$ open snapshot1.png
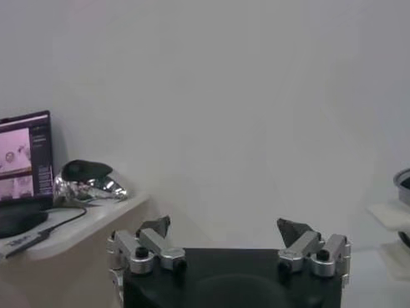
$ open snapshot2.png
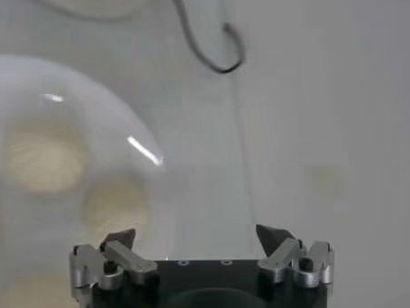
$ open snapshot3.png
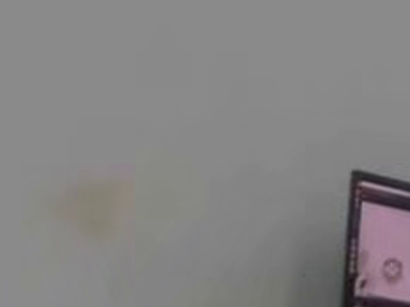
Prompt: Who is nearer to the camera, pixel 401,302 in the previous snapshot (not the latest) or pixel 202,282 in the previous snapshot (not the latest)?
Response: Pixel 202,282 in the previous snapshot (not the latest) is nearer the lens.

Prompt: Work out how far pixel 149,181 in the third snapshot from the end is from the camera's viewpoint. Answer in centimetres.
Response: Close to 74.4 cm.

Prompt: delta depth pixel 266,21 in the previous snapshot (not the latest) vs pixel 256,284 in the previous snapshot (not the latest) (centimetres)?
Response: by 39.7 cm

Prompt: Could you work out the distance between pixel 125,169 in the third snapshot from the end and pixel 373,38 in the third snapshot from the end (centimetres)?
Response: It's about 68.8 cm.

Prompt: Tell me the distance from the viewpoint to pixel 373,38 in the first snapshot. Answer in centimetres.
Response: I'd say 60.4 cm.

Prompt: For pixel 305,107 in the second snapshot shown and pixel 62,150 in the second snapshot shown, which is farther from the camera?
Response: That would be pixel 305,107 in the second snapshot shown.

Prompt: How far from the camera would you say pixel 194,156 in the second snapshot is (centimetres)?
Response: 45.7 cm, roughly.

